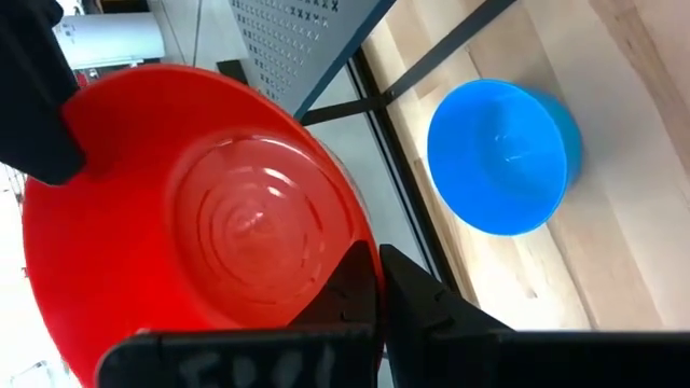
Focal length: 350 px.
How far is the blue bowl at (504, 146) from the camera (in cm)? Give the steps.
True size ≈ 11.6 cm
Opposite edges: (428, 137), (574, 179)
Apparent size = √((574 - 428)² + (179 - 137)²) = 152 px
Distance from the camera = focal length · true size / apparent size = 350 · 11.6 / 152 = 26.7 cm
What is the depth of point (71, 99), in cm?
10.3
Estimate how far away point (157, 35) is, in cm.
503.9
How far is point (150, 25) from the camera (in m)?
4.959
